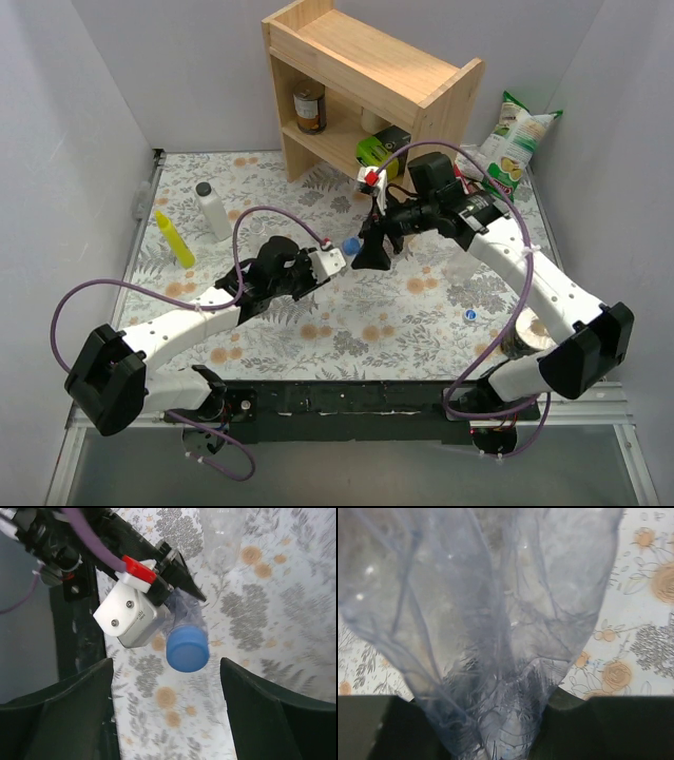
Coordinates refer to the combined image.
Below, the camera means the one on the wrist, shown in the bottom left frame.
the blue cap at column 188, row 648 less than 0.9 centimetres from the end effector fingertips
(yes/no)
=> No.
